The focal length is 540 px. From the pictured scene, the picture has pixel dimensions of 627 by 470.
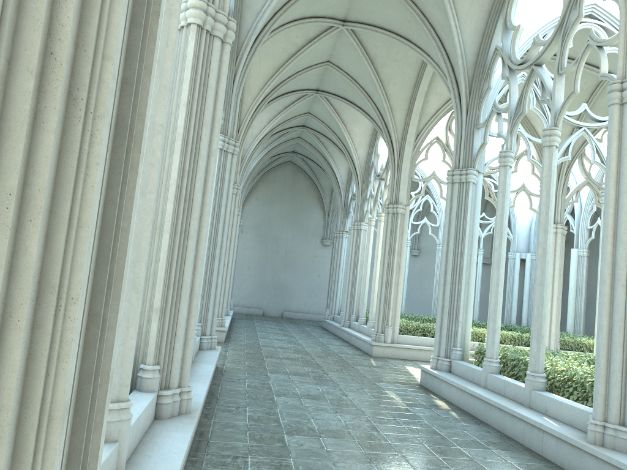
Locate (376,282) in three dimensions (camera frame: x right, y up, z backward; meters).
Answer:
(1.90, -1.42, -16.25)

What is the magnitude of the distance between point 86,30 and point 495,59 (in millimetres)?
9586

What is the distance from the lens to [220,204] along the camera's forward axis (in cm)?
951

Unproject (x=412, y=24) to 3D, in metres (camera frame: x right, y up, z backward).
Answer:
(1.99, 4.25, -10.95)

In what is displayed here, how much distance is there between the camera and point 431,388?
966 cm

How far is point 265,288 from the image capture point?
87.8 feet

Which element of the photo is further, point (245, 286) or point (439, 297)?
point (245, 286)

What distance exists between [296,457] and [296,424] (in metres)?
1.22

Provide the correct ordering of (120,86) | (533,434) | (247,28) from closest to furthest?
(120,86)
(533,434)
(247,28)

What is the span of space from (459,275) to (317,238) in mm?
17602

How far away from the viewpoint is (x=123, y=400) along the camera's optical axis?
3.24 m

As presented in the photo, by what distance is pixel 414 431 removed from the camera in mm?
6552

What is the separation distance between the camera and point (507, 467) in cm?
549

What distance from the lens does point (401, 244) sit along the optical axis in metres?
14.7

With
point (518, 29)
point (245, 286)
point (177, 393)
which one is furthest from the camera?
point (245, 286)

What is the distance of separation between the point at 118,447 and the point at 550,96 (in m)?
6.98

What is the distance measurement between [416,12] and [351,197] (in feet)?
39.0

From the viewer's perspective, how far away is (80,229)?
1194mm

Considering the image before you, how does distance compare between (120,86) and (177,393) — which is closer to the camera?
(120,86)

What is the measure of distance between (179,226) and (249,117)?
9881mm

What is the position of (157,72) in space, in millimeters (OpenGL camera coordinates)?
(-971, 1009, -3371)

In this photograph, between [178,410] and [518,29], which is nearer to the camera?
[178,410]

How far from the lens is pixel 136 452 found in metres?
3.69
